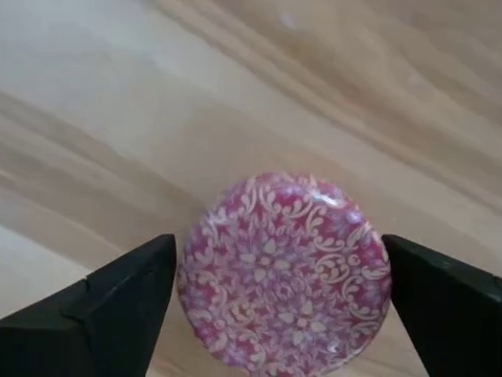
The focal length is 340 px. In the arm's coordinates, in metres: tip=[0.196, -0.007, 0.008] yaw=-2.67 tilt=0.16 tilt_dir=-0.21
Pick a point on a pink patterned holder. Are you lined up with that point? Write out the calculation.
Pink patterned holder: pixel (284, 274)
Spot straight below the gripper: (285, 247)
Gap right in the image: about 0.001 m
Gap up in the image: about 0.000 m
Image right, in the arm's axes = (cos(yaw), sin(yaw)) = (cos(-2.67), sin(-2.67)) = (-0.891, -0.454)
Image up, in the arm's axes = (-sin(yaw), cos(yaw)) = (0.454, -0.891)
Move = gap right * image right + gap up * image up = 0.001 * (-0.891, -0.454) + 0.000 * (0.454, -0.891) = (-0.001, 0.000) m
Goal = tip + move = (0.196, -0.007) + (-0.001, 0.000) = (0.195, -0.007) m
Length of the move = sqrt((-0.001)^2 + 0.000^2) = 0.001 m
Lined up (within 0.02 m)? 0.001 < 0.02, so yes
